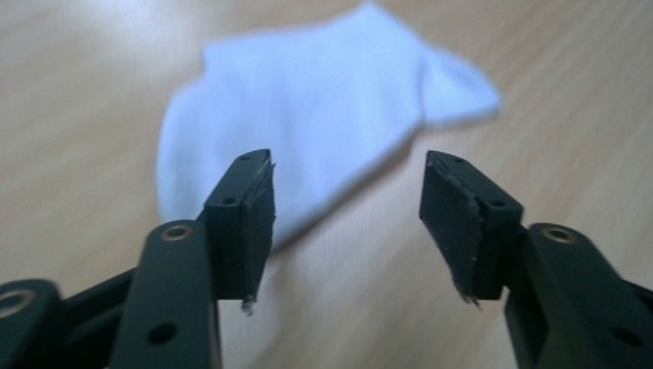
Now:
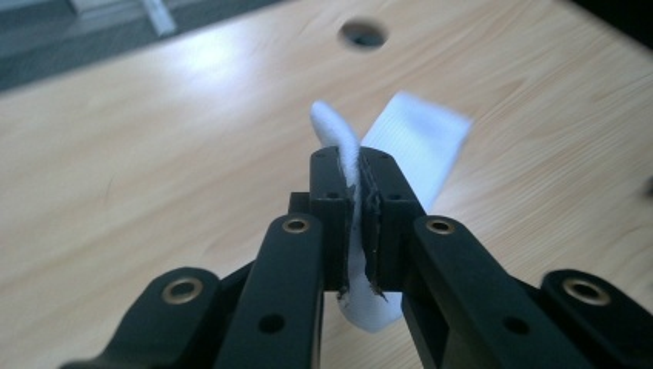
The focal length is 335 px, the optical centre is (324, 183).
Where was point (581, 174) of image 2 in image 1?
out of view
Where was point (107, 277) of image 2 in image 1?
[30, 50]
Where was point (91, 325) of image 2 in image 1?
[20, 89]
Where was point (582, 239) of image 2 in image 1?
out of view
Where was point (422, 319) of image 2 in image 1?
on the gripper
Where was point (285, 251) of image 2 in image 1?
on the gripper
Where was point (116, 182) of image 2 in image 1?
out of view
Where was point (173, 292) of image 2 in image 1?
on the gripper
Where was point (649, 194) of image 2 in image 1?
out of view
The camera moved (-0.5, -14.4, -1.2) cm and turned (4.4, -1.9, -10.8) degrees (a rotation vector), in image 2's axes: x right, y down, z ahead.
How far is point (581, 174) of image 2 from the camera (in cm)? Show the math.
Match in image 1: out of view, so can't triangulate
Estimated depth ≈ 26.8 cm
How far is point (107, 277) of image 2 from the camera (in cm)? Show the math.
Match in image 1: (30, 50)
Lens distortion: small
With the camera's turn undone = (30, 50) rotated by (-4.4, 1.9, 10.8) degrees = (84, 34)
Disparity in y = 34 − 277 = -243 px
Pixels from centre = 34 − 183 = -149 px
Depth = (focal length × move down − pixels from centre × move ahead) / disparity = (335 × (-14.4) − (-149) × (-1.2)) / (-243) = (-4824 − 178.8) / (-243) = -5002.8 / (-243) = 20.6 cm
